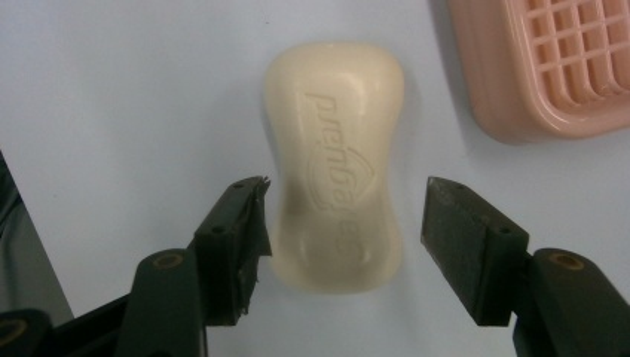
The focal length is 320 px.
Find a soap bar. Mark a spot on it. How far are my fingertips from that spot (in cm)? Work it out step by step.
Where the fingertips would meet: pixel (340, 197), depth ≈ 11.2 cm
Soap bar: pixel (336, 159), depth ≈ 11.4 cm
Ahead = object depth − fingertip depth = 11.4 − 11.2 = 0.2 cm
Right of the fingertips ≈ -0.1 cm
Down from the fingertips ≈ -1.3 cm
Distance = √(ahead² + right² + down²) = √(0.2² + (-0.1)² + (-1.3)²) = 1.3 cm
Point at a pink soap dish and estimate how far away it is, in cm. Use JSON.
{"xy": [549, 67], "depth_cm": 10.4}
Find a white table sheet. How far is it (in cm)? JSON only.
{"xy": [127, 89], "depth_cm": 13.7}
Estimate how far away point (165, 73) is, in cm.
13.6
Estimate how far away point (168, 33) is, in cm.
13.4
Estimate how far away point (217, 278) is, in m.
0.070
